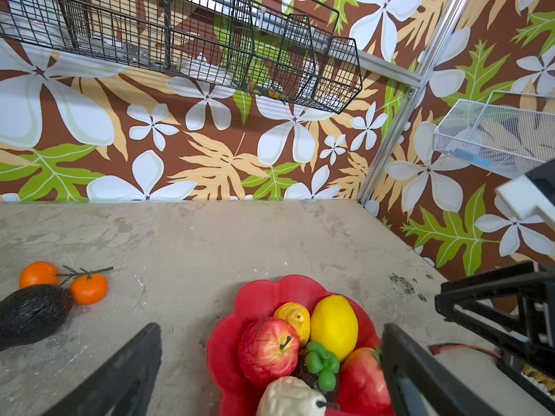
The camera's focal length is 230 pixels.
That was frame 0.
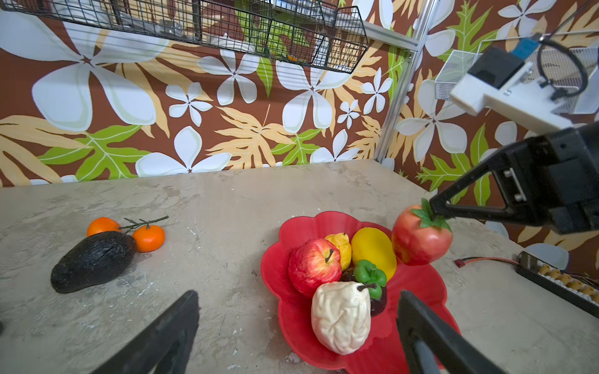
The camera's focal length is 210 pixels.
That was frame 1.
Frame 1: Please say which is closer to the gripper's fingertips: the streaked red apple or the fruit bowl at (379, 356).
The streaked red apple.
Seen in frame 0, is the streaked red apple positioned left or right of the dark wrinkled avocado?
Right.
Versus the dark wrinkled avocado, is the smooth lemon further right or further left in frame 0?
Right.
